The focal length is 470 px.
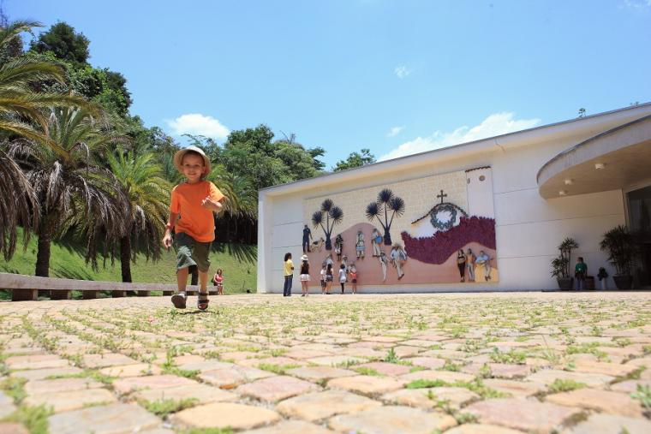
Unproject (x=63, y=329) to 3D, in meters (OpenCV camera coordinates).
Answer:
(-2.41, 1.04, 4.32)

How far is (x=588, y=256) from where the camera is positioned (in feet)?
55.6

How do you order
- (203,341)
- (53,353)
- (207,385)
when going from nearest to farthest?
(207,385), (53,353), (203,341)

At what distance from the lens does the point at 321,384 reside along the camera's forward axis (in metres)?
2.04

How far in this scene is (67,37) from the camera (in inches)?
1369

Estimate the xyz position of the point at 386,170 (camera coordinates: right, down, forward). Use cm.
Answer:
(289, -218, 2212)

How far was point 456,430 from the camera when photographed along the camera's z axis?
1441mm

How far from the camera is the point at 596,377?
6.85 feet

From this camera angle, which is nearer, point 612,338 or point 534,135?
point 612,338

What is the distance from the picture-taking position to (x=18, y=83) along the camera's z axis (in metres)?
11.7

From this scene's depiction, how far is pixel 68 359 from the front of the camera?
2.67m

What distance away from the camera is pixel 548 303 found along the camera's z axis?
820 centimetres

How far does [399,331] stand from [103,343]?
2332 mm

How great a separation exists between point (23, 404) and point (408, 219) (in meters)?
20.2

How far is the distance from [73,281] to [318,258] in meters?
12.8

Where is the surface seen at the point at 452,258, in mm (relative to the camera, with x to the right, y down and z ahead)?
(5329, 1722, 19625)

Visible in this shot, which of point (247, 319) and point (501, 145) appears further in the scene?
point (501, 145)

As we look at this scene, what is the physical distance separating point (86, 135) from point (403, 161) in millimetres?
12914

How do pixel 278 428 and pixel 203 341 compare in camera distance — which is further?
pixel 203 341

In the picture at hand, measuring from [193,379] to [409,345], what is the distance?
156 centimetres

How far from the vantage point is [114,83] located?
116 feet

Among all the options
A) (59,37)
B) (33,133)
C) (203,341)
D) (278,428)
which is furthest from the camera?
(59,37)

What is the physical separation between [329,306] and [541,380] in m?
6.36
